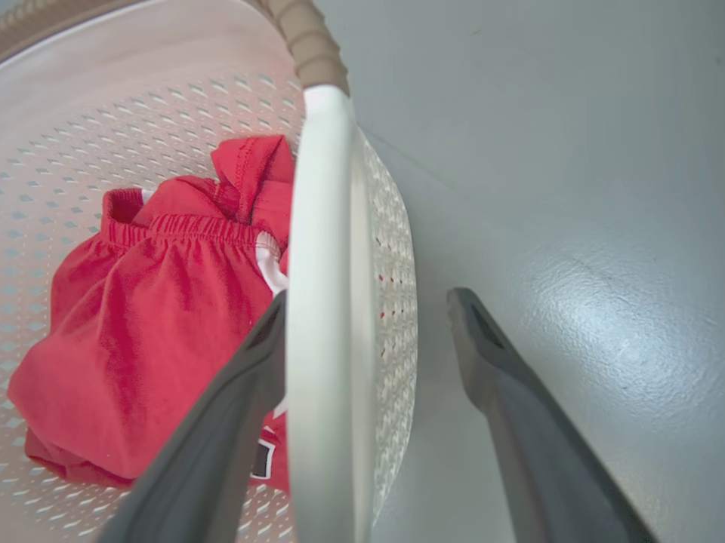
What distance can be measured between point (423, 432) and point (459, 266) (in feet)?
0.316

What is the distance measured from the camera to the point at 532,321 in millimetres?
193

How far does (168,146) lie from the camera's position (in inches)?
7.86

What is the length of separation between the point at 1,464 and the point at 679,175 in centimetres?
39.3

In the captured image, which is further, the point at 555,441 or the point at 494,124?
the point at 494,124

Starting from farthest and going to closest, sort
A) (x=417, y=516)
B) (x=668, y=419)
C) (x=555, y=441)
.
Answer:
(x=417, y=516), (x=668, y=419), (x=555, y=441)

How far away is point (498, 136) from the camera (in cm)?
21.0

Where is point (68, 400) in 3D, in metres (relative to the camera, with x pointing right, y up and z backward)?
(-0.142, -0.063, -0.173)

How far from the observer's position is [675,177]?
17.4 centimetres

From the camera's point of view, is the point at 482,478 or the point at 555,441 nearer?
the point at 555,441

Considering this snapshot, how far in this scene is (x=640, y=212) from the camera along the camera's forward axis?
0.587ft

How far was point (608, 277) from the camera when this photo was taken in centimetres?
18.2

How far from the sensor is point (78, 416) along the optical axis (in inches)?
6.77

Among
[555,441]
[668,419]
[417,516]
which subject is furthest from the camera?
[417,516]

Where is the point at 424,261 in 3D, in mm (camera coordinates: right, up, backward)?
(37, 6, -219)

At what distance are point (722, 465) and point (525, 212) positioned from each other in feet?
0.477

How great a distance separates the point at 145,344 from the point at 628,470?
0.235 metres

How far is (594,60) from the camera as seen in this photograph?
19.3 centimetres

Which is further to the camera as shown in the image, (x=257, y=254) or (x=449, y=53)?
(x=449, y=53)

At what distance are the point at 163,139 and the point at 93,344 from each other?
0.110m

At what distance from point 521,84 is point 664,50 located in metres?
0.069

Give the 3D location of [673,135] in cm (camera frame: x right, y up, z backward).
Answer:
(15.3, 6.7, -17.6)

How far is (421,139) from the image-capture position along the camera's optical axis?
228 millimetres
